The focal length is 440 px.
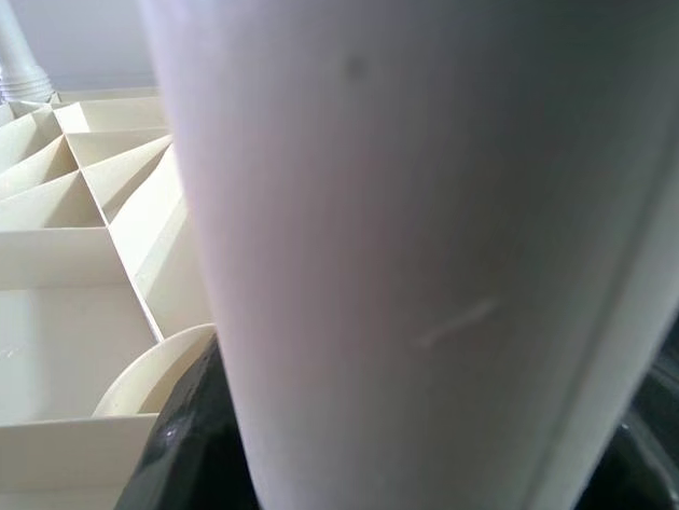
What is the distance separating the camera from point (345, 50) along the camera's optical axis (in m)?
0.041

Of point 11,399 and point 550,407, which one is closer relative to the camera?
point 550,407

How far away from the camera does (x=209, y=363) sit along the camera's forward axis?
0.226ft

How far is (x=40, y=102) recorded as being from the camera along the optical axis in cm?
45.5

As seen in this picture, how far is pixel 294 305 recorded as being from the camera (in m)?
0.054

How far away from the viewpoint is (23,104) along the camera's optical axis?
0.434 m

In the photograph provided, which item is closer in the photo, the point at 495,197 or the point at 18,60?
the point at 495,197

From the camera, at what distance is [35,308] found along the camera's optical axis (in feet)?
0.778

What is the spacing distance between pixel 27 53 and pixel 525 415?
571mm

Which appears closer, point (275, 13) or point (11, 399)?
point (275, 13)

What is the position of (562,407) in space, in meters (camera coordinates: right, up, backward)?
(0.032, -0.022, -0.062)

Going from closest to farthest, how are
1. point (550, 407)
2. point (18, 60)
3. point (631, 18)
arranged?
point (631, 18) → point (550, 407) → point (18, 60)

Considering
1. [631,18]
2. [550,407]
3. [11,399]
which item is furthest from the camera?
[11,399]

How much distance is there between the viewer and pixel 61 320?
0.747ft

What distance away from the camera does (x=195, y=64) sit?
4.7 centimetres

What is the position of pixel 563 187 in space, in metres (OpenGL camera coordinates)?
(0.023, 0.007, -0.044)

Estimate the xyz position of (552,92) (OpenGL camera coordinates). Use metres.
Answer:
(0.020, 0.015, -0.040)

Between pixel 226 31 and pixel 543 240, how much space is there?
3.9 cm

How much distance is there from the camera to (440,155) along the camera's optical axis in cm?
4.3

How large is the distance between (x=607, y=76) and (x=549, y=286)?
2.2cm

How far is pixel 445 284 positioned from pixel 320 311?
1.5 cm

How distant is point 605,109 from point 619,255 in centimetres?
1.9
